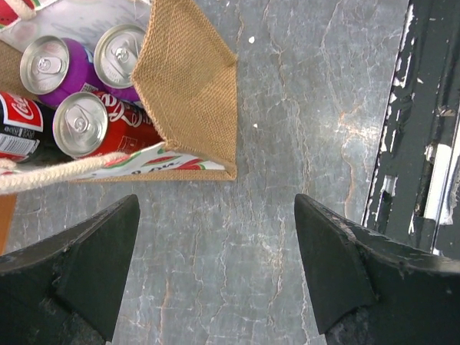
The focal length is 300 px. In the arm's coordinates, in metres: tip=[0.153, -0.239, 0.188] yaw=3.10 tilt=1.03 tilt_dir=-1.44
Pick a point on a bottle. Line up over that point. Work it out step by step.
Bottle: at (0, 121)
Spot straight below the gripper: (262, 197)
Offset right in the picture: about -0.177 m
Offset up in the picture: about 0.059 m
Picture right, in the arm's axes = (cos(yaw), sin(yaw)) = (cos(3.10), sin(3.10)) = (-0.999, 0.042)
Picture up, in the arm's axes = (-sin(yaw), cos(yaw)) = (-0.042, -0.999)
Move = offset right * picture right + offset up * picture up = -0.177 * (-0.999, 0.042) + 0.059 * (-0.042, -0.999) = (0.174, -0.066) m
New position = tip + move = (0.153, -0.239) + (0.174, -0.066) = (0.327, -0.305) m
Length of the move = sqrt(0.174^2 + (-0.066)^2) = 0.186 m
Lined up before the move (within 0.02 m)? 0.186 >= 0.02, so no
